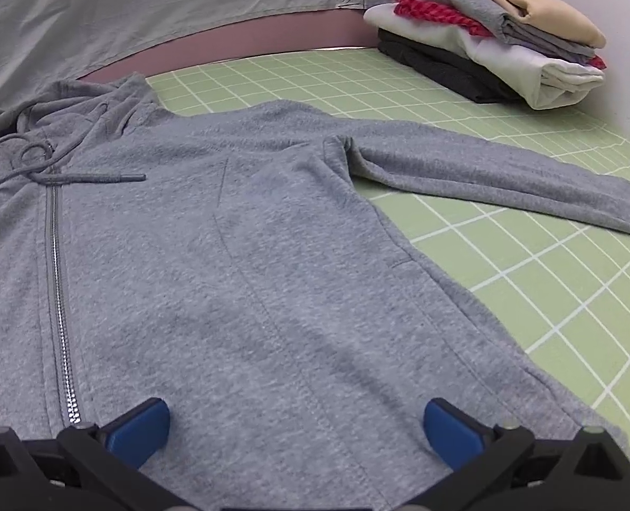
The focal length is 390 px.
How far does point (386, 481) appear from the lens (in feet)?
0.397

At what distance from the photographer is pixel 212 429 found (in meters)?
0.130

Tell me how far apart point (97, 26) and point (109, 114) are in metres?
0.238

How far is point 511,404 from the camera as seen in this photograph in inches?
5.38

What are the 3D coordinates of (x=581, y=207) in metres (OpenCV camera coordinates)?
(0.223, -0.048, 0.274)

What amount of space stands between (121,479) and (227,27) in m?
0.624

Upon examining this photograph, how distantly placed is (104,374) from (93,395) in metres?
0.011

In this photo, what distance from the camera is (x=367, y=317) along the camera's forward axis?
0.168 m

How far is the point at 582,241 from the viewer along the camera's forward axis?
25.6cm

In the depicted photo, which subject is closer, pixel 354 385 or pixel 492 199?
pixel 354 385

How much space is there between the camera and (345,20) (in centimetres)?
60.7

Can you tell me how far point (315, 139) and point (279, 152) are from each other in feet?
0.088

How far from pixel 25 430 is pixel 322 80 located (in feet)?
1.562

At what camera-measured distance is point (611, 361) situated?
0.571 ft

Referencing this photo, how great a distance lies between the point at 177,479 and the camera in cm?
11.5

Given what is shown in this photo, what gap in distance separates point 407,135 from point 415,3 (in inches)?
11.18

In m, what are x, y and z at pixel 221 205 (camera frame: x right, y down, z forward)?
(-0.055, -0.030, 0.228)

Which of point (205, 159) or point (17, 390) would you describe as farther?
point (205, 159)

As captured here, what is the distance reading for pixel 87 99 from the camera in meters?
0.409

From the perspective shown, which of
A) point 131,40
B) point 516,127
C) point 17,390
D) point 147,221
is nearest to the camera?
point 17,390

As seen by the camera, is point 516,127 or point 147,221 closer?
point 147,221

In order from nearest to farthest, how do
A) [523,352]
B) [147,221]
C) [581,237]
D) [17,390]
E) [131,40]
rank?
1. [17,390]
2. [523,352]
3. [147,221]
4. [581,237]
5. [131,40]

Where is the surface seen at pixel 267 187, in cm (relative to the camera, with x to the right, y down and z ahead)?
(-2.9, -4.2, 23.7)
